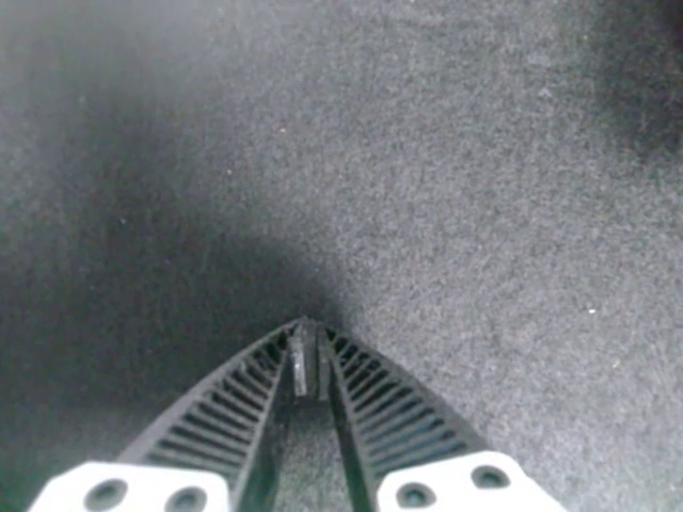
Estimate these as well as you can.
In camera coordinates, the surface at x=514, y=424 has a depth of 12.8 centimeters.
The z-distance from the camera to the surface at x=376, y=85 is 13.3 centimeters.
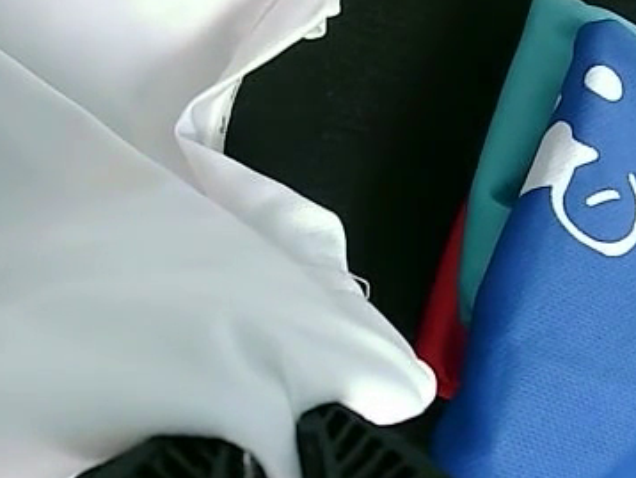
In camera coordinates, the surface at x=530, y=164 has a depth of 23.5 centimeters.
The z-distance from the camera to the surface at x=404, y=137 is 27.4 centimeters.
